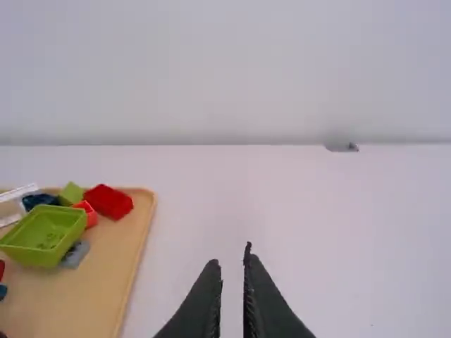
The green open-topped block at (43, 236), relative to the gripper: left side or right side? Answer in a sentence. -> Pretty sure it's left.
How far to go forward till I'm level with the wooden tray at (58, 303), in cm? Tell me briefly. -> Around 11.7 cm to go.
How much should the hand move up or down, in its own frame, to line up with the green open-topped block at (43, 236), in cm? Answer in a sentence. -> In the gripper's frame, the vertical correction needed to align with the green open-topped block at (43, 236) is 12.8 cm down.
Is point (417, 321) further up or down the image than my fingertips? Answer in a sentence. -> In the image, point (417, 321) appears further down.
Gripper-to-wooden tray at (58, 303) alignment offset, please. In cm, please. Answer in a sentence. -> The move is 17.4 cm left and 16.6 cm down.
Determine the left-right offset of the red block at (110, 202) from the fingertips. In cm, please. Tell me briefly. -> Estimate: 16.6 cm left.
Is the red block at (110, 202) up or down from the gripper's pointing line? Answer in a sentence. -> For pointing at the red block at (110, 202), the required vertical shift in the gripper's own frame is down.
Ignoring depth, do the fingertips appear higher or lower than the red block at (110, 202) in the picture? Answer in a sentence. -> The fingertips are lower in the picture.
